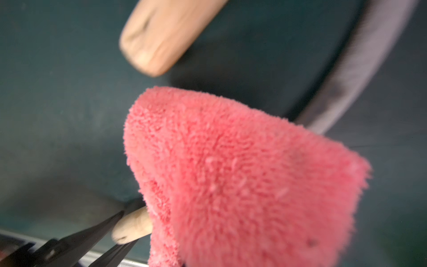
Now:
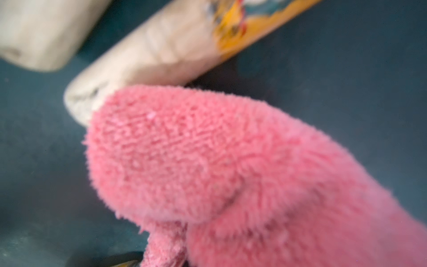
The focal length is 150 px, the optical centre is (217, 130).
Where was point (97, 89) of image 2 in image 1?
moved
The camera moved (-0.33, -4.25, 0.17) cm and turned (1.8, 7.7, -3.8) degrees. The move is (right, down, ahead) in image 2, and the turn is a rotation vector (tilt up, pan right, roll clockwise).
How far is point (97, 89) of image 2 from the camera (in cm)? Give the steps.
Match in image 1: it moved, so can't triangulate
Depth ~ 5.8 cm
